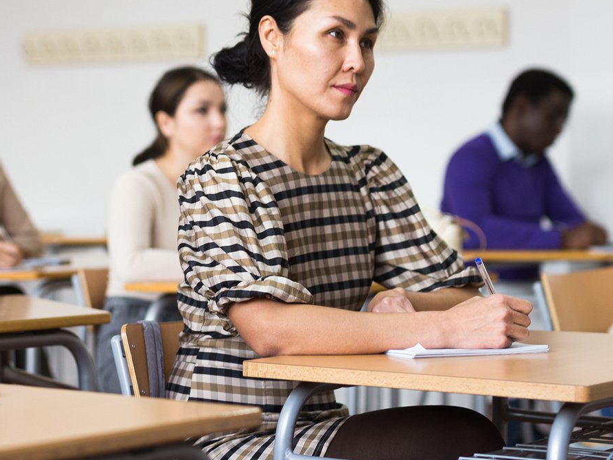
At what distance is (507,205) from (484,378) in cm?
389

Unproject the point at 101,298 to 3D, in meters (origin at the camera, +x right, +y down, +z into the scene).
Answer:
(-0.58, 0.19, 3.74)

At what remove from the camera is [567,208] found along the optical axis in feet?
18.9

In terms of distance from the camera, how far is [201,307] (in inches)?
85.8

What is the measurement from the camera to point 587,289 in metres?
3.25

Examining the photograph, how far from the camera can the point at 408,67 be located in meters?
6.54

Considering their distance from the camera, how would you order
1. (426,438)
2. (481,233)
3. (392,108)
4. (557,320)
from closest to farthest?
(426,438)
(557,320)
(481,233)
(392,108)

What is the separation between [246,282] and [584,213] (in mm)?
4132

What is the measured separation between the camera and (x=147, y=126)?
7282mm

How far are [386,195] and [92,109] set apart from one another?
16.9ft

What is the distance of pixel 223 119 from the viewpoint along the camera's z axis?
4.59 m

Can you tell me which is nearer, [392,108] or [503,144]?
[503,144]

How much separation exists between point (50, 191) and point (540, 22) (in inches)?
116

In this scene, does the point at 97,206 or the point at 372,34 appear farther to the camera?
the point at 97,206

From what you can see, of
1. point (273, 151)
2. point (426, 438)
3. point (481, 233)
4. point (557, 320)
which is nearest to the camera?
point (426, 438)

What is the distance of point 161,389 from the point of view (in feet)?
7.03

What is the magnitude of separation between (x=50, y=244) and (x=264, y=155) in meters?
4.29

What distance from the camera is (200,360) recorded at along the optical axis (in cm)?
215

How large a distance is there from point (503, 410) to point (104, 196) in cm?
518

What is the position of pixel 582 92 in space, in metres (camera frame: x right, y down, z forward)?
(1.20, -0.60, 5.98)

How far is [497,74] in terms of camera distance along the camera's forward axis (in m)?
6.33

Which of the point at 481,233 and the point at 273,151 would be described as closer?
the point at 273,151

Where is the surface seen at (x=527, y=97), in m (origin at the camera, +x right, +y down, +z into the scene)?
(0.89, -0.53, 5.51)
